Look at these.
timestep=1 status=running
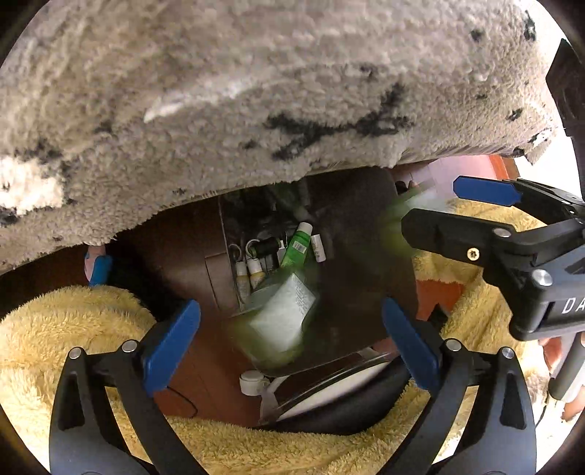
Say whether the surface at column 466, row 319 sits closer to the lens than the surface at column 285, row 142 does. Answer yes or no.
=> No.
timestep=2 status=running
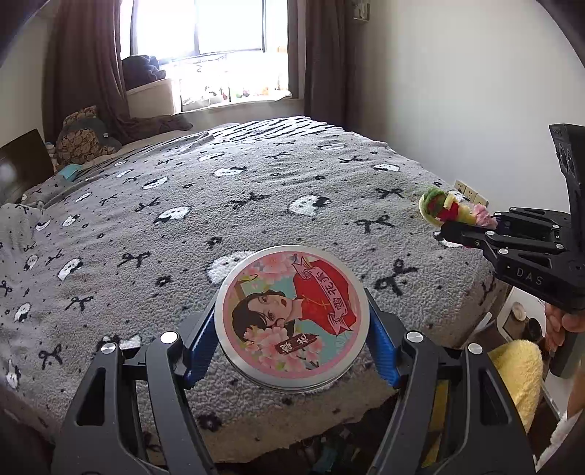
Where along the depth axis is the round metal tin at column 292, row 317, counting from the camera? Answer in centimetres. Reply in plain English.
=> 8.1 centimeters.
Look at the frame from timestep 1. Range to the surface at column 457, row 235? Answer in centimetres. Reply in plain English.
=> Looks like 7.0 centimeters.
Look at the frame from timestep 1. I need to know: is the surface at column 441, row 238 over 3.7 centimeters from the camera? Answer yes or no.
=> Yes.
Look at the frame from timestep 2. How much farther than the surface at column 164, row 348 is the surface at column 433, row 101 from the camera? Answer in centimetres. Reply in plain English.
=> 98.8 centimeters.
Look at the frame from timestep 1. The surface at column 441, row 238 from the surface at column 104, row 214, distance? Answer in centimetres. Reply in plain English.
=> Close to 17.0 centimeters.
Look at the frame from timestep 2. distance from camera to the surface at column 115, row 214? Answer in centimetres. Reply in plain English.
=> About 49.2 centimeters from the camera.
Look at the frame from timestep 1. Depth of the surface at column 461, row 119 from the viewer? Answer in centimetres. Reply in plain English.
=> I'd say 11.8 centimeters.
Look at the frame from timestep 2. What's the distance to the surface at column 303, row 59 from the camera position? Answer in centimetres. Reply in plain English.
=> The depth is 140.5 centimeters.
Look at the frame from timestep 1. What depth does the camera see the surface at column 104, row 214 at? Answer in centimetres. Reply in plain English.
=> It's roughly 9.5 centimeters from the lens.
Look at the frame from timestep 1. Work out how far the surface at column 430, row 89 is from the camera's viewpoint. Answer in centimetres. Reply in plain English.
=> Depth: 8.4 centimeters.
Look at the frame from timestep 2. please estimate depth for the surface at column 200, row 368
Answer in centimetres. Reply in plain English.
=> 6.9 centimeters, roughly.
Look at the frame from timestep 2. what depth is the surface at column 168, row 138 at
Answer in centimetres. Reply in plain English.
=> I'd say 119.2 centimeters.
